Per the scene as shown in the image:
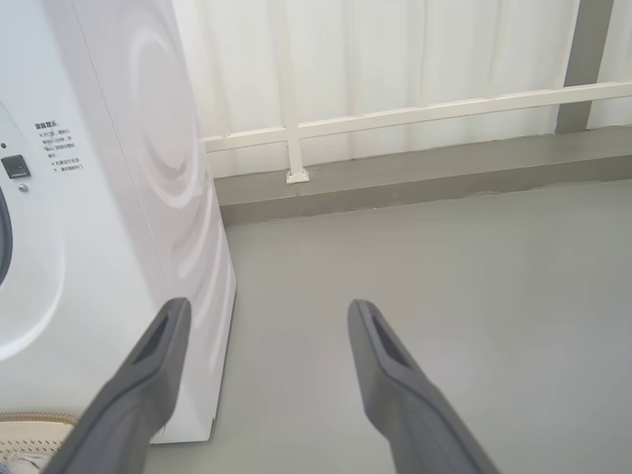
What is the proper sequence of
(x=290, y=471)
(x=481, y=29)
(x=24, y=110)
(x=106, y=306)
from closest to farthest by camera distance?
(x=24, y=110) → (x=106, y=306) → (x=290, y=471) → (x=481, y=29)

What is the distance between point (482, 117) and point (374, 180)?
1.481 ft

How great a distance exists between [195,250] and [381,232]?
631 mm

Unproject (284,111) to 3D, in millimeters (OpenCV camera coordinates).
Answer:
(-102, -378, 1255)

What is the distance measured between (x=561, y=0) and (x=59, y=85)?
52.95 inches

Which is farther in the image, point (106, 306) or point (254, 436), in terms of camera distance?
point (254, 436)

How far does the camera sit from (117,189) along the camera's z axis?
38.4cm

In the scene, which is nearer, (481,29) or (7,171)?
(7,171)

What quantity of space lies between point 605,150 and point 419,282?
0.787m

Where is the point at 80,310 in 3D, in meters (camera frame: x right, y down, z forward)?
(-0.277, 0.085, 0.430)

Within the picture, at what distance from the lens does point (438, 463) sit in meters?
0.065

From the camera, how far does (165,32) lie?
2.014 feet

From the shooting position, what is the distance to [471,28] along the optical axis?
48.57 inches

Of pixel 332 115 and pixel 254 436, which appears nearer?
pixel 254 436

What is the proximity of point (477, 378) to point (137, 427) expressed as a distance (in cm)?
71.5

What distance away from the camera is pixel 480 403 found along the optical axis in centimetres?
64.1

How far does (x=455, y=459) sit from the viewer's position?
2.56 inches

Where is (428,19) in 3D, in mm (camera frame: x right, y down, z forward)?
(298, -589, 1197)

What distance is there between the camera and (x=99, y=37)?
38.1 cm

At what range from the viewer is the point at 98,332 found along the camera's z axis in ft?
1.465

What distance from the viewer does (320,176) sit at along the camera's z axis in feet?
4.504

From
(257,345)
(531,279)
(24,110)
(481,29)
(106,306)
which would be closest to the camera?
(24,110)

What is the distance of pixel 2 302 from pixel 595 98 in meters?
1.550
